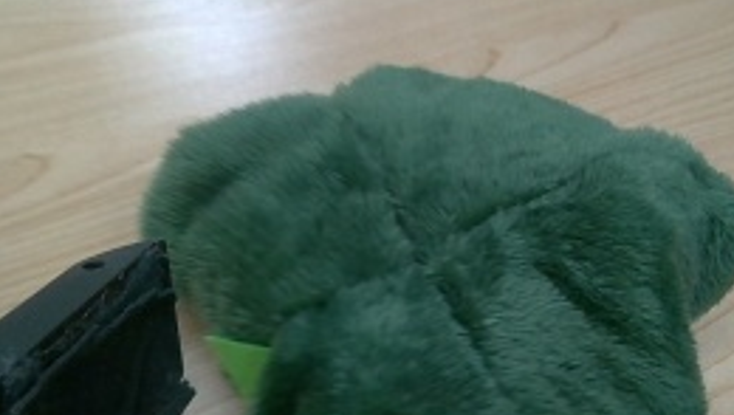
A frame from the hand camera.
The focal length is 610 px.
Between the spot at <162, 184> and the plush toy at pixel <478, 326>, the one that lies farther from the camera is the spot at <162, 184>.
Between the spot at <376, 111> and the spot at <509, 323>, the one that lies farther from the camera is the spot at <376, 111>.
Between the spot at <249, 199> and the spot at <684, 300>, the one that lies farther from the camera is the spot at <249, 199>.
